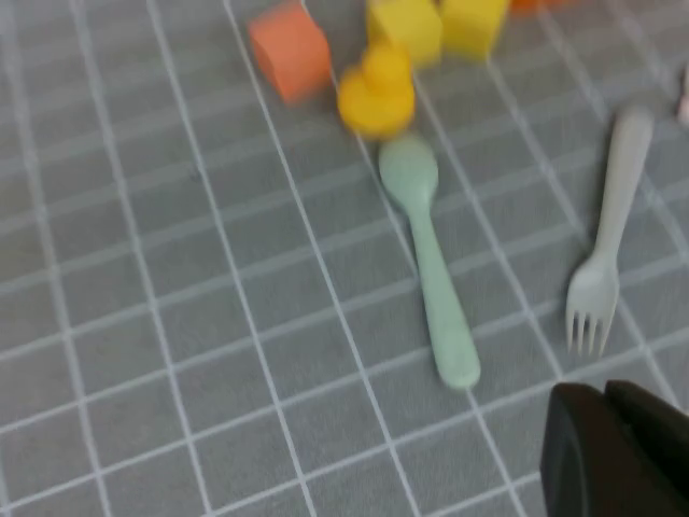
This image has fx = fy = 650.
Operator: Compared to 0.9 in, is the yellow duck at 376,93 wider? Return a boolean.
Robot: true
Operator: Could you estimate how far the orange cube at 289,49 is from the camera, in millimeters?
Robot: The depth is 405 mm.
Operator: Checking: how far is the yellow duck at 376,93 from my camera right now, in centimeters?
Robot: Approximately 40.4 cm.
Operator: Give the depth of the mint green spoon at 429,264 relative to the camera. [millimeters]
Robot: The camera is 384 mm from the mint green spoon at 429,264.
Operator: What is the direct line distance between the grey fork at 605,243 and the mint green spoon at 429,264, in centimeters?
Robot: 10.4 cm or so.
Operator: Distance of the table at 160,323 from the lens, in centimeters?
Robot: It's 38.3 cm away.
